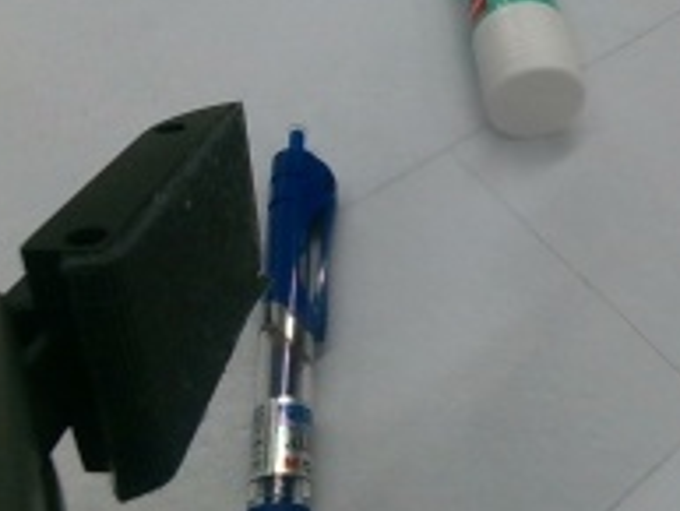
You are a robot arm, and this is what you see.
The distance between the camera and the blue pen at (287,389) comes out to 16 centimeters.
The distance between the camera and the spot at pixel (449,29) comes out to 23 centimeters.
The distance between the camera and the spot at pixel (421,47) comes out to 22 centimeters.
